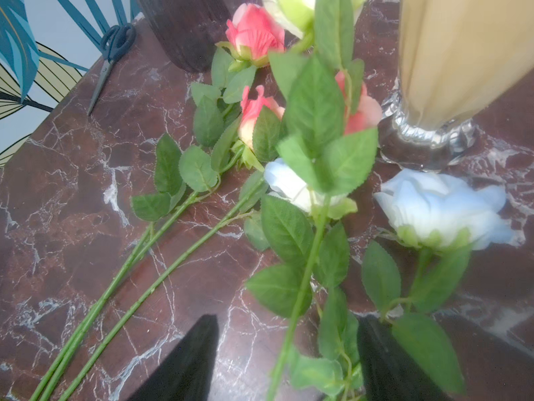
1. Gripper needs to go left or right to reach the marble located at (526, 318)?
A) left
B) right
B
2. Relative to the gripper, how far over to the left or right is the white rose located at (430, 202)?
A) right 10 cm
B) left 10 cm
A
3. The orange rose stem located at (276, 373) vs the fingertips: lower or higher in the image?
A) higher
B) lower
B
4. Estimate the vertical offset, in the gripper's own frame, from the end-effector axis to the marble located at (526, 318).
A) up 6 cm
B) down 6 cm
B
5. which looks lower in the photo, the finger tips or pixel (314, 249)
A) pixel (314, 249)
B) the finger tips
B
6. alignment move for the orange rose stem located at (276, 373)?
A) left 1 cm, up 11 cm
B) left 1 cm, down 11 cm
B
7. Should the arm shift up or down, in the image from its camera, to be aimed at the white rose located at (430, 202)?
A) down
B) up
B
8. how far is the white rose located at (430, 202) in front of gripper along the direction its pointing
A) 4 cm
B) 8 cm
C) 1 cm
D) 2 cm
B
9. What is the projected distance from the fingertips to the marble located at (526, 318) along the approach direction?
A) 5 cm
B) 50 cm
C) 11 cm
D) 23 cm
A
